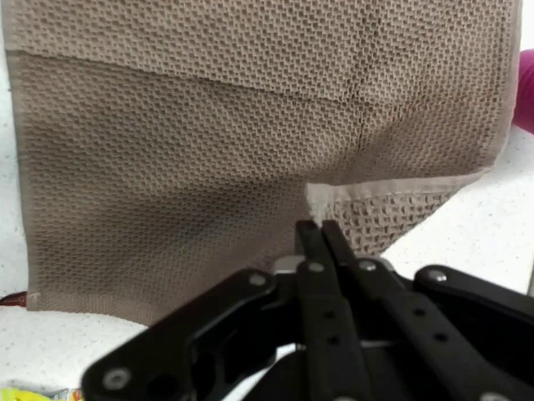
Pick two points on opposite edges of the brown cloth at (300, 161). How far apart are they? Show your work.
Real size ≈ 32.0 cm
Endpoints: (19, 161), (493, 161)
Size in the image = 493 − 19 = 474 px
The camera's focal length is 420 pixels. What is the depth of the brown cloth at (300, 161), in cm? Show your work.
Depth = focal length × real size ÷ size in the image = 420 × 32.0 ÷ 474 = 28.4 cm
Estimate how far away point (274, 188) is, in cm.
33.2
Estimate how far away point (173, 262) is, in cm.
34.2
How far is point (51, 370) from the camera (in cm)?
36.8
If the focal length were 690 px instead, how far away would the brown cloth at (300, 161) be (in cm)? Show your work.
Depth = focal length × real size ÷ size in the image = 690 × 32.0 ÷ 474 = 46.6 cm
